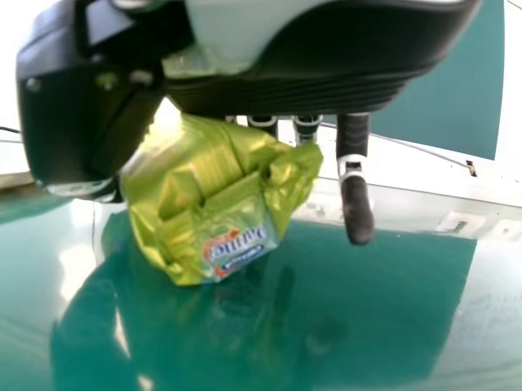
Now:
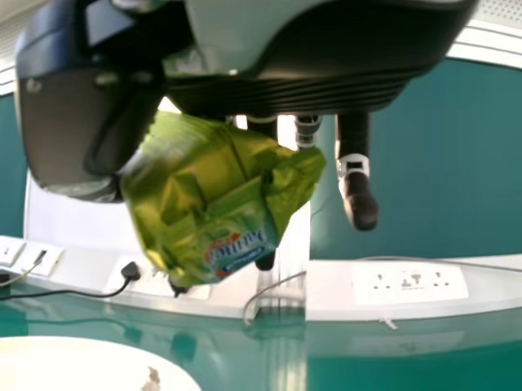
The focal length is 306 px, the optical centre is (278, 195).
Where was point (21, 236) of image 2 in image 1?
out of view
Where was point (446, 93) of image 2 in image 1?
out of view
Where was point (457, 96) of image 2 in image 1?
out of view
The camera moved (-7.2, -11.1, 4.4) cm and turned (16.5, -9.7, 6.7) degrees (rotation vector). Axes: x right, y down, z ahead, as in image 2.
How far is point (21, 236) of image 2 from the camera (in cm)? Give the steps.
In image 1: out of view, so can't triangulate
Estimated depth ≈ 67.6 cm
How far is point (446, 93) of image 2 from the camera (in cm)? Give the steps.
In image 1: out of view, so can't triangulate
Estimated depth ≈ 59.7 cm
